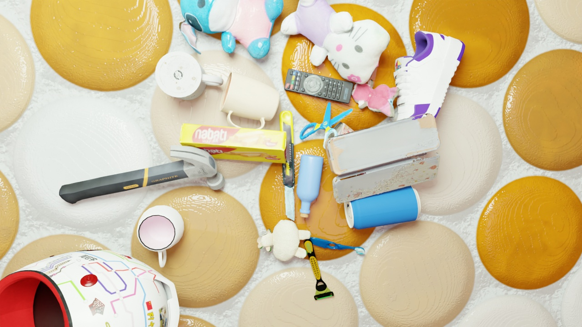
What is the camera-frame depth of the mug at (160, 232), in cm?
84.5
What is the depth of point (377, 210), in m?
0.842
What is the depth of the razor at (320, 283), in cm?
91.0
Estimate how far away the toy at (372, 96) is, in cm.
87.3
